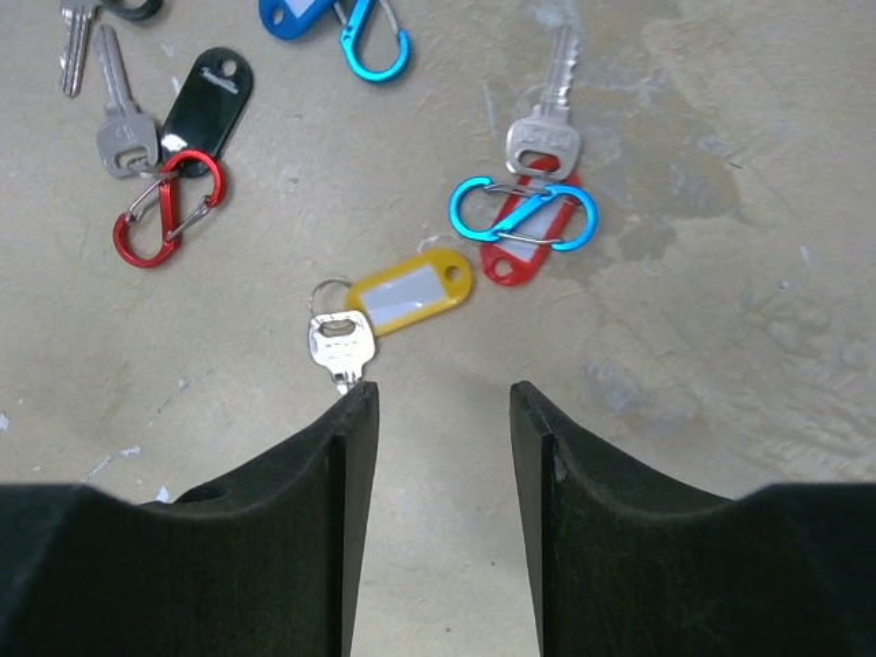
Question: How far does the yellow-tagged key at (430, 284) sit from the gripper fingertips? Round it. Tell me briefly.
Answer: About 0.06 m.

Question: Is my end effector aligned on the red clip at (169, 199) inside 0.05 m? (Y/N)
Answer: N

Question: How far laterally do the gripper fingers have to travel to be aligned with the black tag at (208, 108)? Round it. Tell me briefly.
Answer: Best guess: 0.08 m to the left.

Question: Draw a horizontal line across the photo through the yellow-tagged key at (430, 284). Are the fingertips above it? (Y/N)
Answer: N.

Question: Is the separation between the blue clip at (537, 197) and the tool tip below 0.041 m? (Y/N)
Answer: N

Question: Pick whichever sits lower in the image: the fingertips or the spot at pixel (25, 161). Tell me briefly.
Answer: The fingertips are lower in the image.

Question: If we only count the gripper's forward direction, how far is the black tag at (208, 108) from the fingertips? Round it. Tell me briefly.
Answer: Approximately 0.10 m.

